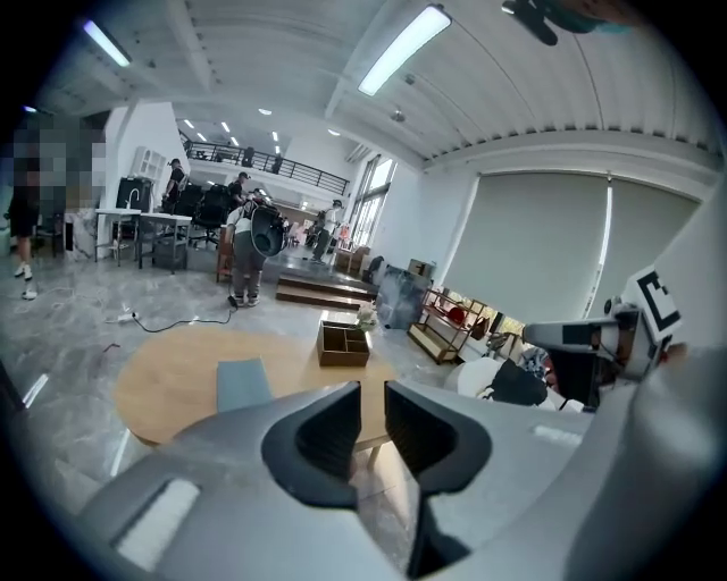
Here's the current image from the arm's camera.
Need to know the nearer one: the spot at pixel (322, 235) or the spot at pixel (431, 208). Answer in a sentence.
Answer: The spot at pixel (431, 208) is nearer.
Estimate depth: the spot at pixel (270, 285). Answer in a sentence.
Answer: I'd say 2.36 m.
How far does the spot at pixel (218, 310) lie from the point of view of this shot? Tell me briefly.
Answer: 1.33 m.
Please report the distance between the lens and the spot at pixel (481, 169). Answer in a sentence.
Answer: The camera is 1.77 m from the spot at pixel (481, 169).
Report the depth value at the spot at pixel (402, 175). Answer in a sentence.
Answer: I'd say 3.26 m.
Are the camera and the spot at pixel (417, 177) less than 7 m apart?
Answer: yes
